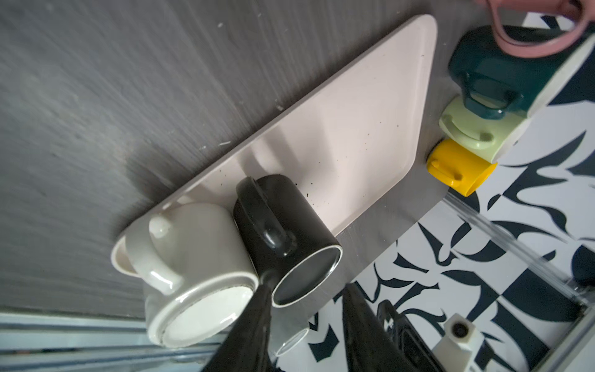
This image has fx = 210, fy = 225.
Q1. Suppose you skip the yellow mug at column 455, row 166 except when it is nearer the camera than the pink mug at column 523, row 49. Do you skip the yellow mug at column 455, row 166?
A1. yes

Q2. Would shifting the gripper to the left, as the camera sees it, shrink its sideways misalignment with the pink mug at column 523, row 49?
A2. no

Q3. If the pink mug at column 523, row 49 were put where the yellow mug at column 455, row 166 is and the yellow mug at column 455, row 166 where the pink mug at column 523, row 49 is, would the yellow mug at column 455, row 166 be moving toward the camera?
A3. yes

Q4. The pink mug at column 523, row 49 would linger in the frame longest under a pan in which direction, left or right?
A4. right

